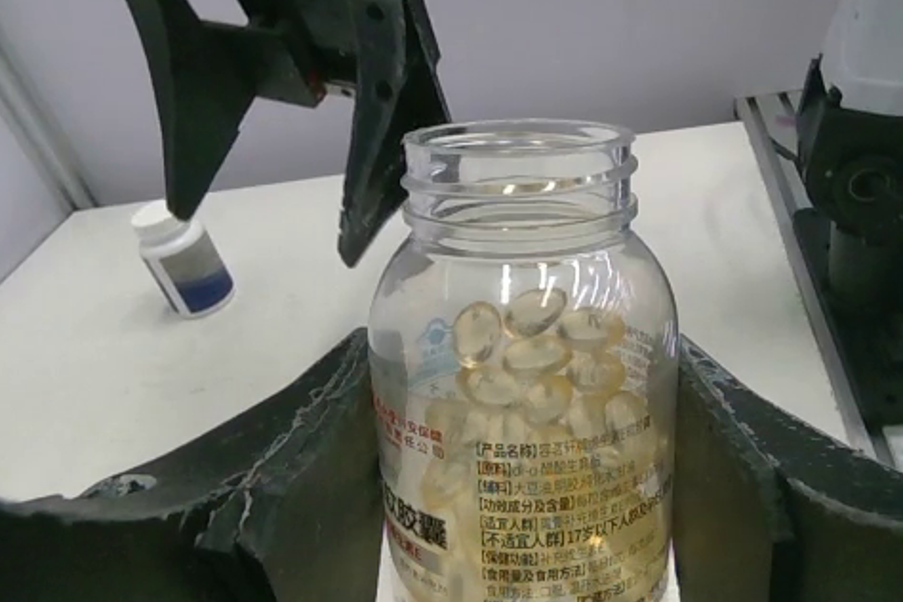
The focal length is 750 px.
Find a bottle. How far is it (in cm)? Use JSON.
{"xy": [522, 321], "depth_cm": 10.2}
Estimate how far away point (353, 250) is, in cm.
32.9
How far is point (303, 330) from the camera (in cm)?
55.2
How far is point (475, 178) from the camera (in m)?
0.101
